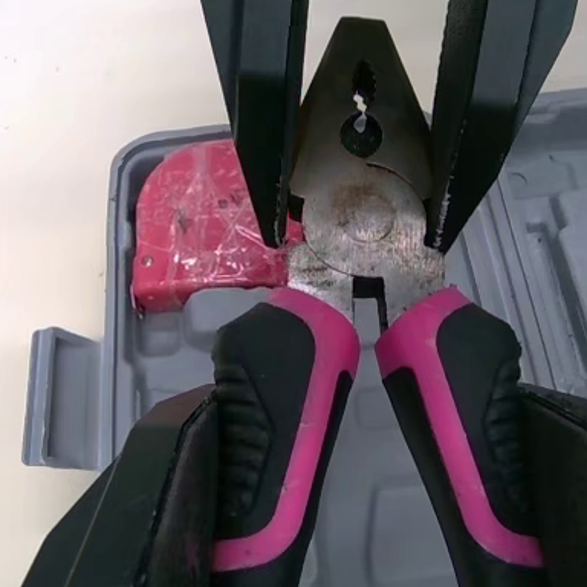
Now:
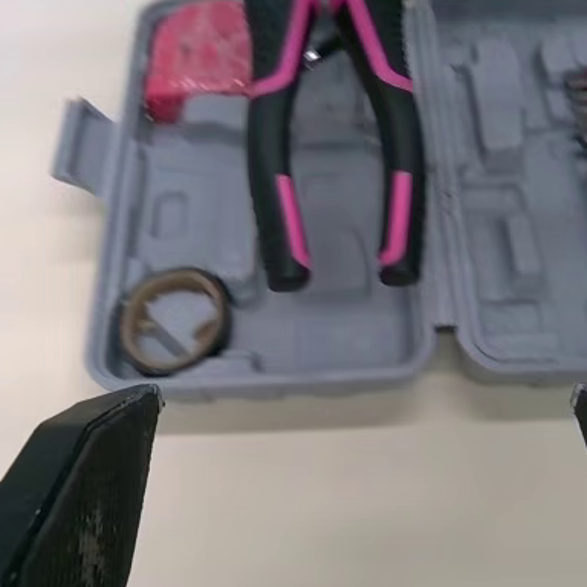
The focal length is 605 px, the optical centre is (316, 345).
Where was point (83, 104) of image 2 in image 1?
[55, 336]
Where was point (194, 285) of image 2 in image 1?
hidden
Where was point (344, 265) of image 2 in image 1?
[431, 535]
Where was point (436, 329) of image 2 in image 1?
out of view
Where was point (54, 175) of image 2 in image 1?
[26, 462]
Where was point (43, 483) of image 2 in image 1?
on the gripper
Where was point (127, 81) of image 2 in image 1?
[106, 270]
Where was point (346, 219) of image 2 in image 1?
hidden
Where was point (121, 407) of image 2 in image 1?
on the gripper
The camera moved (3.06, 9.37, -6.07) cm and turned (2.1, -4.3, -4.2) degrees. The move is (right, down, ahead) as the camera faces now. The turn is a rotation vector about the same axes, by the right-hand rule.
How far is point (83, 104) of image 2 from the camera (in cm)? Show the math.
In image 1: (55, 336)
Lens distortion: small
Without the rotation = (55, 336) rotated by (-2.1, 4.3, 4.2) degrees = (108, 341)
Parallax in y = 341 - 104 = 237 px
Pixels from centre = 341 - 345 = -4 px
Depth = (focal length × move down - pixels from centre × move ahead) / parallax = (605 × 9.37 - (-4) × (-6.07)) / 237 = (5668.85 - 24.28) / 237 = 5644.57 / 237 = 23.8 cm
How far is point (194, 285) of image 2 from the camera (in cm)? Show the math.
In image 1: hidden, so can't triangulate
Depth ≈ 22.4 cm
